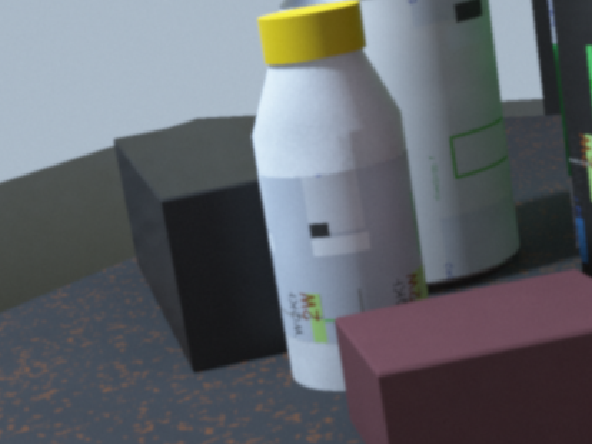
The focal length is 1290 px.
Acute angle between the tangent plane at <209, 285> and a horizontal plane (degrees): 90
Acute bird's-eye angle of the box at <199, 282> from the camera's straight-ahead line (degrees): 11
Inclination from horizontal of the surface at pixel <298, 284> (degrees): 90
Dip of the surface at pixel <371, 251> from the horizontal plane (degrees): 90
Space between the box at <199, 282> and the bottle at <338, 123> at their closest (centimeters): 0.4
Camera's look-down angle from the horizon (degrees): 13
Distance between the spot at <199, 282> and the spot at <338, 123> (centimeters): 7.9
